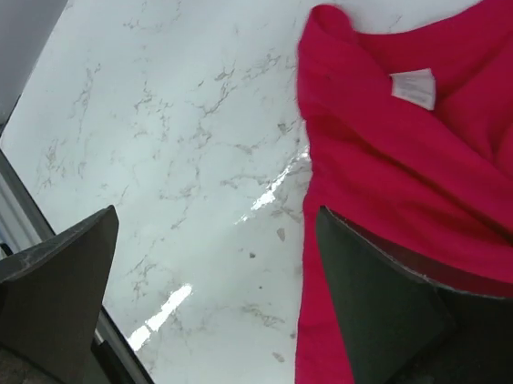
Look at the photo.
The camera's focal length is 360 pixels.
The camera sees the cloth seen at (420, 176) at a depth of twenty-two centimetres.
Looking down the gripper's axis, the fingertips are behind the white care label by ten centimetres.
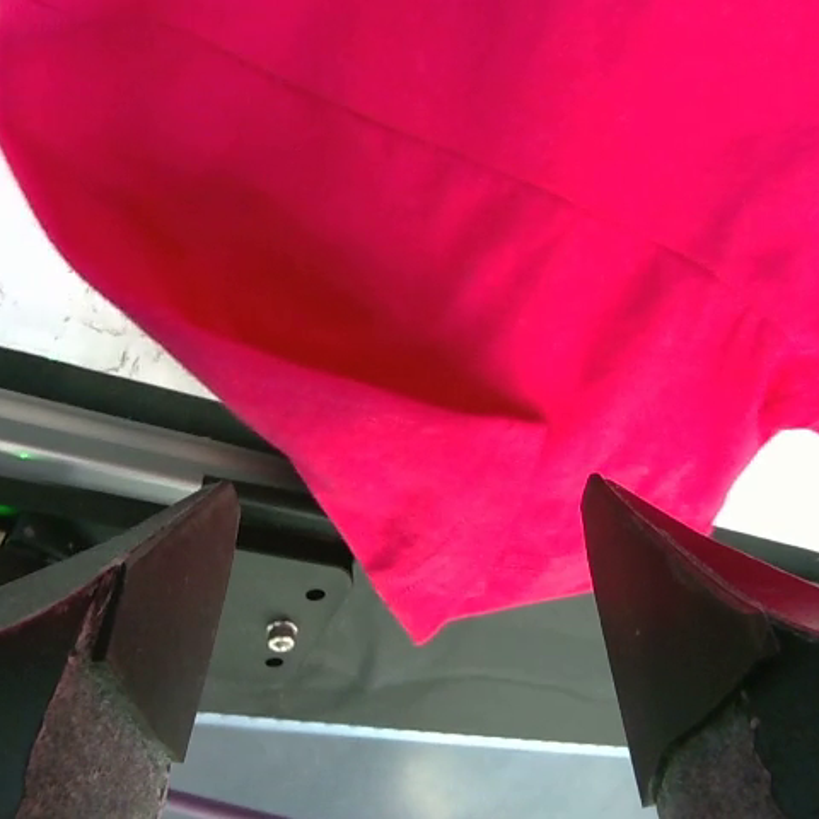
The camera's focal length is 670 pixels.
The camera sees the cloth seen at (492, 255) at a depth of fifteen centimetres.
